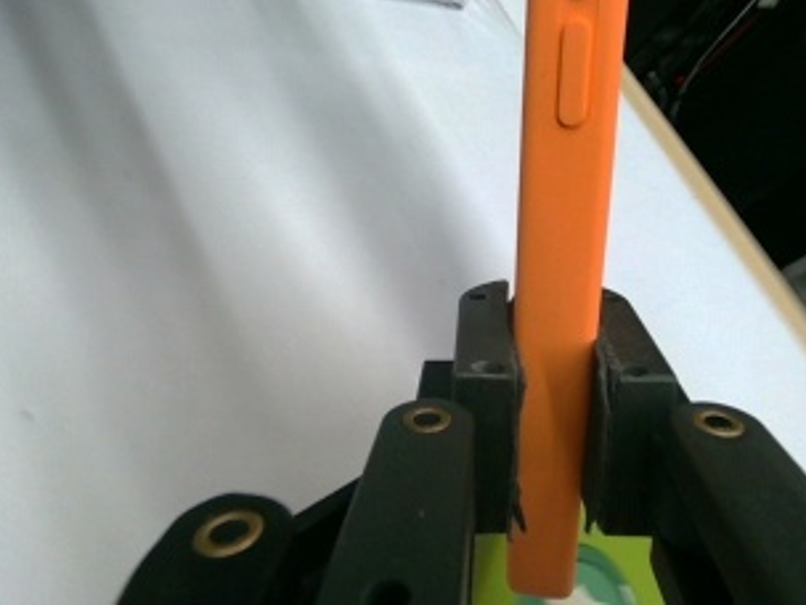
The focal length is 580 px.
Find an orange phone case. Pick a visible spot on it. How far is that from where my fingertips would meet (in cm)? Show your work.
Where the fingertips would meet: pixel (527, 320), depth ≈ 11.2 cm
Orange phone case: pixel (563, 234), depth ≈ 7.5 cm
Ahead = object depth - fingertip depth = 7.5 - 11.2 = -3.7 cm
Right of the fingertips ≈ 0.2 cm
Down from the fingertips ≈ -1.3 cm
Distance = sqrt(ahead^2 + right^2 + down^2) = sqrt((-3.7)^2 + 0.2^2 + (-1.3)^2) = 3.9 cm
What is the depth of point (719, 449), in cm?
6.2
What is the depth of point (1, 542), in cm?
11.2
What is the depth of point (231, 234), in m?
0.174
